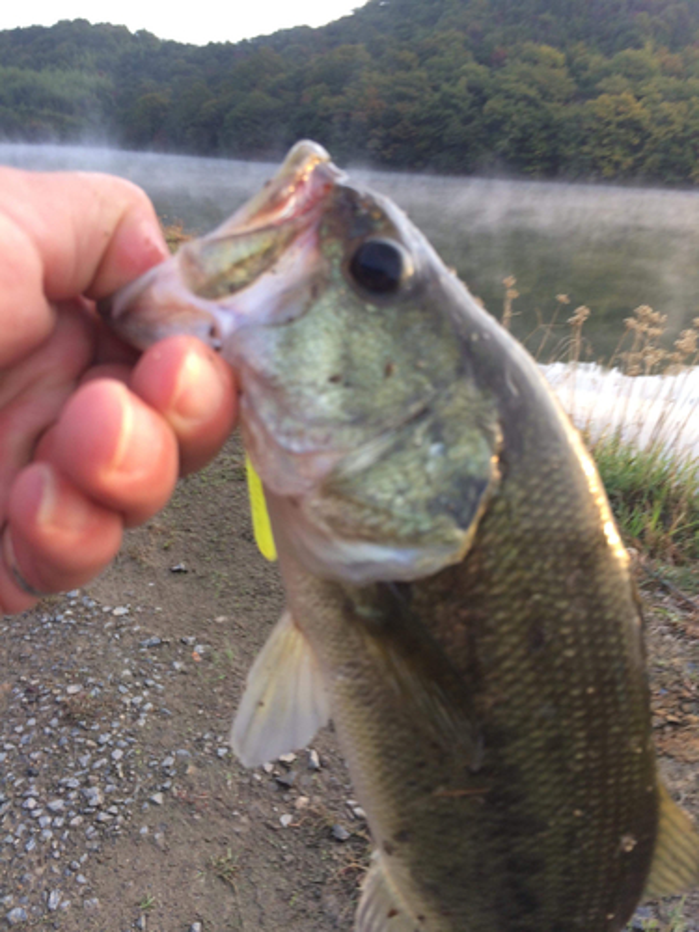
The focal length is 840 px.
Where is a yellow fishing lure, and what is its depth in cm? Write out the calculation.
Location: (260, 515)
Edges: (246, 455), (271, 561)
Span in the image = √((271 − 246)² + (561 − 455)²) = 109 px
True span ≈ 2.0 cm
Depth = focal length × true span ÷ span in the image = 840 × 2.0 ÷ 109 = 15.4 cm
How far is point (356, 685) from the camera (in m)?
0.143
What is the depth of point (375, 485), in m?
0.127
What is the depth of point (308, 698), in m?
0.150
